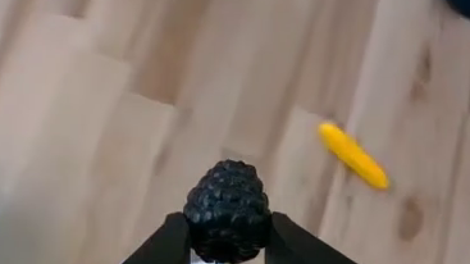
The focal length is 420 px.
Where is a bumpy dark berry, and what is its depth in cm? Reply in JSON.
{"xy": [226, 210], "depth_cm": 10.1}
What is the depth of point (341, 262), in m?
0.078
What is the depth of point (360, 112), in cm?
33.0
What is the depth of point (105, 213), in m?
0.300
